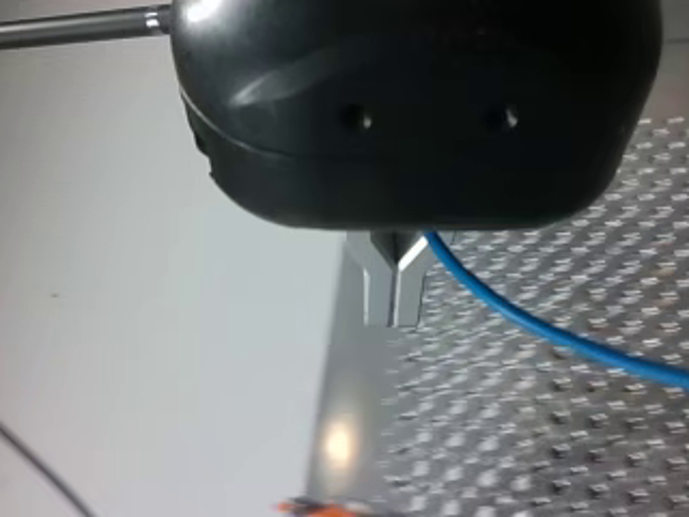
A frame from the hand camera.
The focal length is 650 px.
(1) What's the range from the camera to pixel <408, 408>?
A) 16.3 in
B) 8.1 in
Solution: A)
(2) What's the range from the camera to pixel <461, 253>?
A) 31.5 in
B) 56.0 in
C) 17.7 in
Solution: C)
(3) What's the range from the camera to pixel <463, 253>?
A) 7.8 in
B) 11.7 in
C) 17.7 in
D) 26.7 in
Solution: C)
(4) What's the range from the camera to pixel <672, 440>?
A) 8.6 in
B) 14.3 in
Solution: B)
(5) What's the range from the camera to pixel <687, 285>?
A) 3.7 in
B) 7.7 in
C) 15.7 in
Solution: C)
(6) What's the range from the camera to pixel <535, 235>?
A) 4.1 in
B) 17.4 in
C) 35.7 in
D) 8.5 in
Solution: B)
